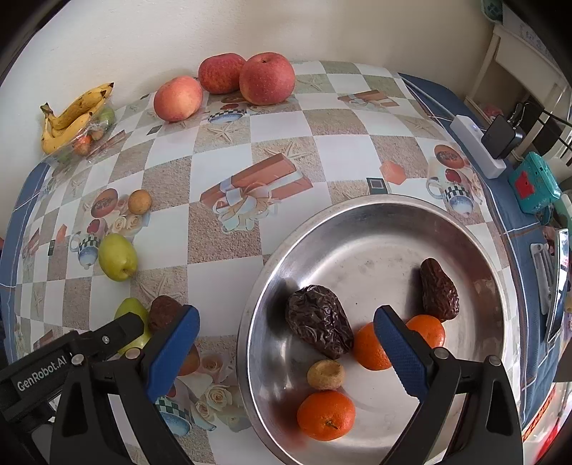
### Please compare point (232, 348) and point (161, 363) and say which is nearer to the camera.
point (161, 363)

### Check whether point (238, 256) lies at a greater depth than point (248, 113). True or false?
false

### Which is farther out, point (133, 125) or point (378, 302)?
point (133, 125)

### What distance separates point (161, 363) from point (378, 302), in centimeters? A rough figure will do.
roughly 15 centimetres

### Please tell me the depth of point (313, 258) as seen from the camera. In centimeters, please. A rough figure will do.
roughly 16 centimetres

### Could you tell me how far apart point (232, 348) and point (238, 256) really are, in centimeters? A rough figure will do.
roughly 7 centimetres

